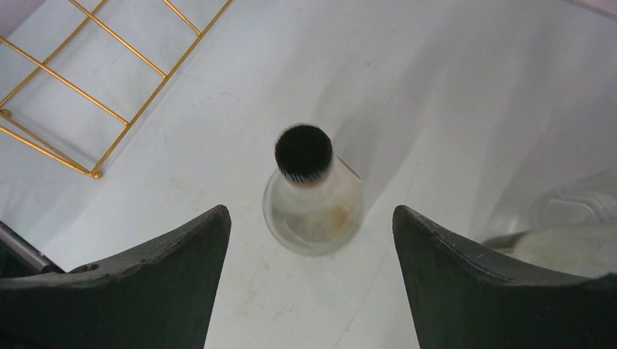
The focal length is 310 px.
Would a 5 cm slot accommodate the black cap widthwise?
[A] Yes
[B] No
A

